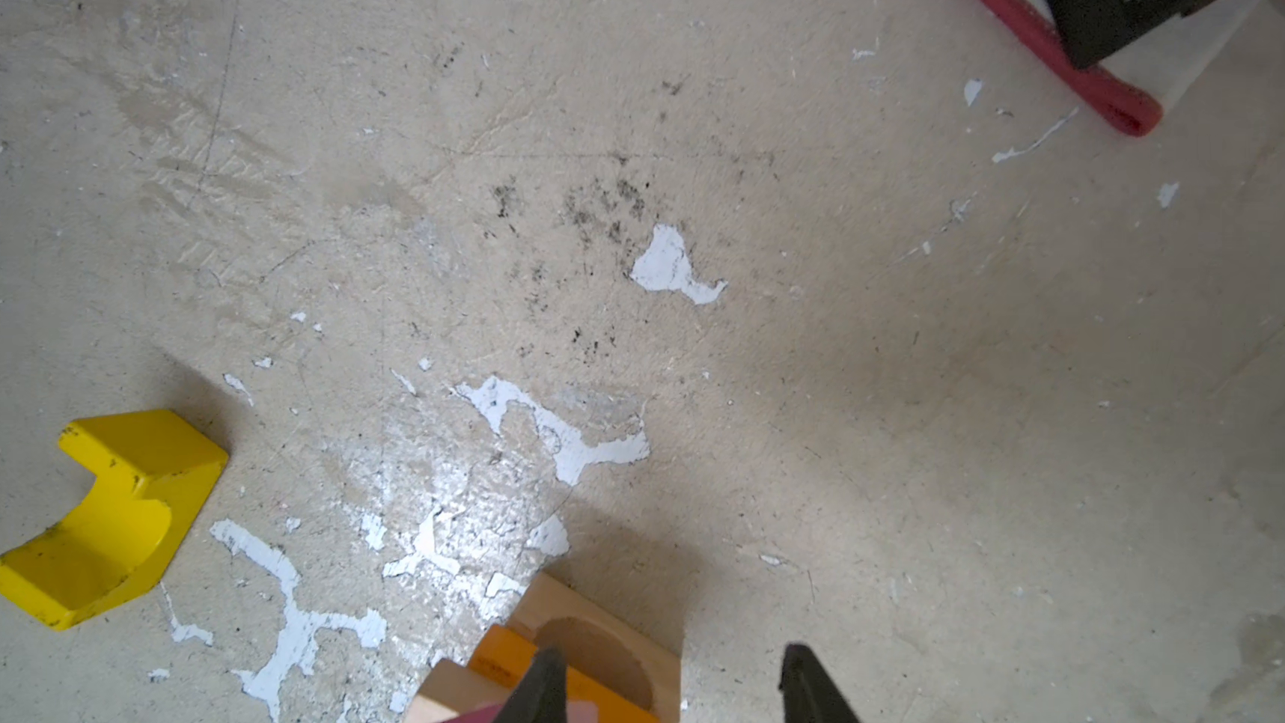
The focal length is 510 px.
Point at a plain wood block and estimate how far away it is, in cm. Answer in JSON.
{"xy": [608, 650], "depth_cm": 16.4}
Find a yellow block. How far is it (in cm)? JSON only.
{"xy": [99, 557], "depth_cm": 16.7}
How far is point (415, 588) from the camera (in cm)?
18.2
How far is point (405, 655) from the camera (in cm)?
18.4
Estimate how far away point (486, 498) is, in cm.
17.8
